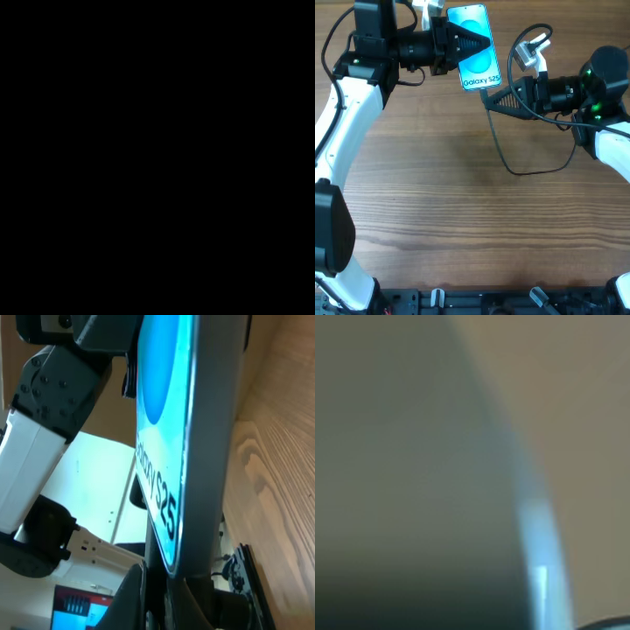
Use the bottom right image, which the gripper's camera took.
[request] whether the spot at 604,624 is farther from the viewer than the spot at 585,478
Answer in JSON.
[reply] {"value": false}
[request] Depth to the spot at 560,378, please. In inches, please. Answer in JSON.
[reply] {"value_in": 32.5}
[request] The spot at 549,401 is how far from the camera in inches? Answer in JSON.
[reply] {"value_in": 32.7}
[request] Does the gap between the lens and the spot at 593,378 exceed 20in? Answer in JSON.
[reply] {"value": true}
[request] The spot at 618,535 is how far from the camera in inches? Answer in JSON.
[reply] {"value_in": 33.7}
